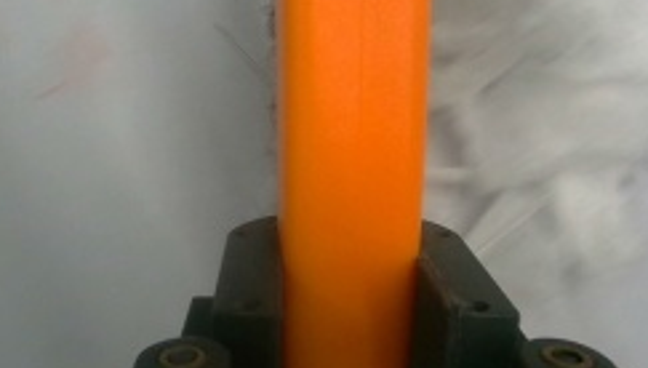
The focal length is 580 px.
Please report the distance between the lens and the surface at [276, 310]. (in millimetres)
76
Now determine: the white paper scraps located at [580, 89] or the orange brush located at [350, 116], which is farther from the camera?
white paper scraps
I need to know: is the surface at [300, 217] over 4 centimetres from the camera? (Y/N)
Y
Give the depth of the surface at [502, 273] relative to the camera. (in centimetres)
16.7
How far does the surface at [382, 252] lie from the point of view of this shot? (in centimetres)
8.8
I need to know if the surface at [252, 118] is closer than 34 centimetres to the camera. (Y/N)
Y
